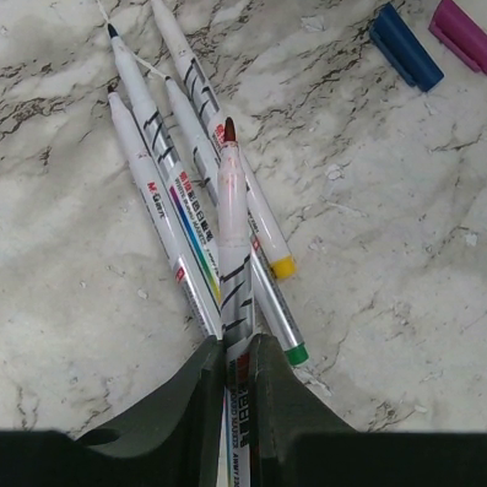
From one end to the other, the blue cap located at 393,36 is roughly 1.6 inches.
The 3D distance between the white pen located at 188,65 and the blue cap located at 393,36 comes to 3.6 inches.
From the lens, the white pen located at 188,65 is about 7.7 inches away.
